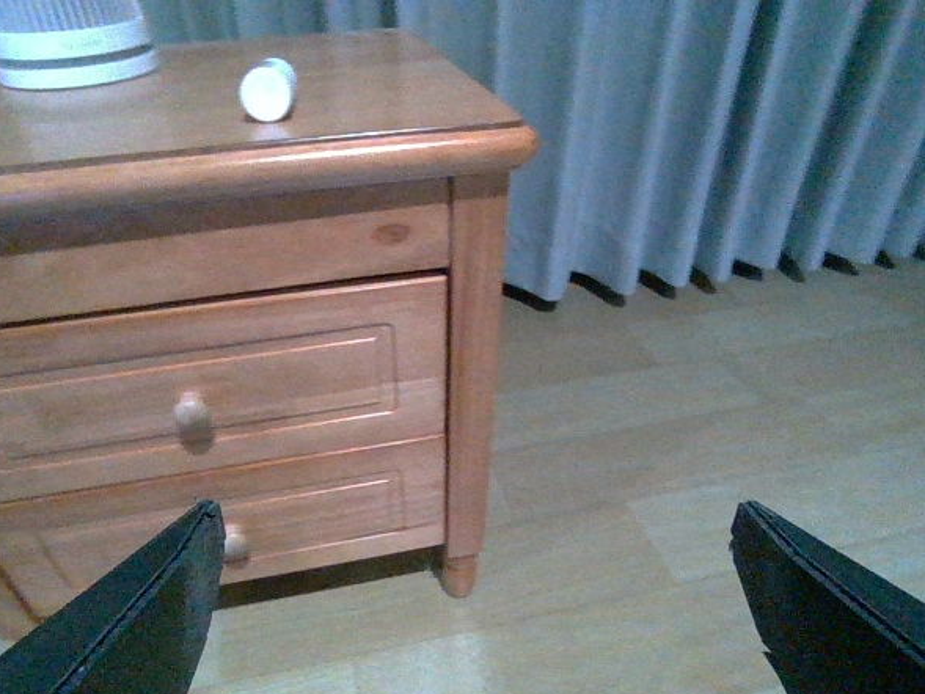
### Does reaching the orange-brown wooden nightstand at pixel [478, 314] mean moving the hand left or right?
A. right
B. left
A

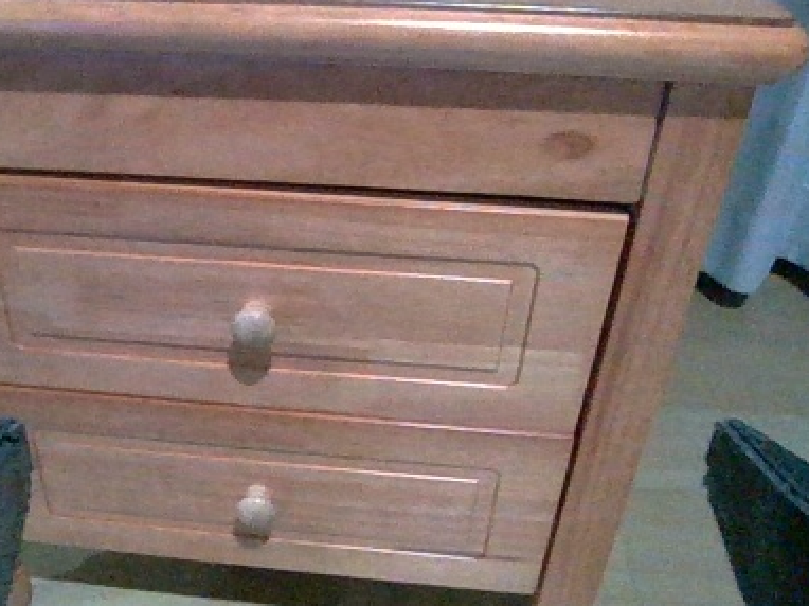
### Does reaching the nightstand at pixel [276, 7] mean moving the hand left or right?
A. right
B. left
B

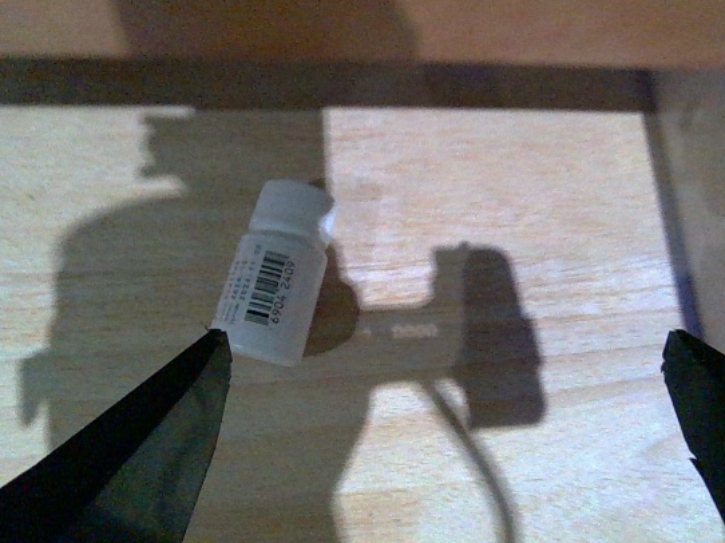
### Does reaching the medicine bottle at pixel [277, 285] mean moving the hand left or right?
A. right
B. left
B

